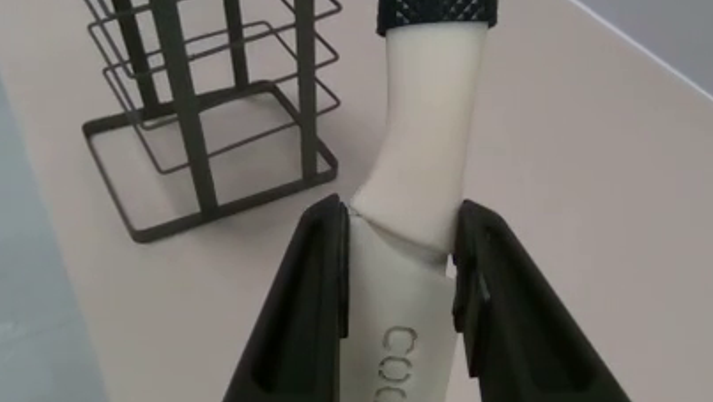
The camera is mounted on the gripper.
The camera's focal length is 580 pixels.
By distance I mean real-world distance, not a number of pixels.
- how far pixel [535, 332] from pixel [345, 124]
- Approx. 35.4 cm
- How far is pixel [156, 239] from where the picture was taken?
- Approx. 35.7 cm
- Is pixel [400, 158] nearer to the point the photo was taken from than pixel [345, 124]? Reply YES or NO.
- YES
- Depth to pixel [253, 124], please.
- Approx. 42.5 cm
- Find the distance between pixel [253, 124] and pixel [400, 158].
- Approx. 32.1 cm
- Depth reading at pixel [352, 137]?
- Approx. 42.8 cm
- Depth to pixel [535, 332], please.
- Approx. 9.1 cm
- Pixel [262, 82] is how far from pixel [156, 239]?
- Approx. 15.6 cm
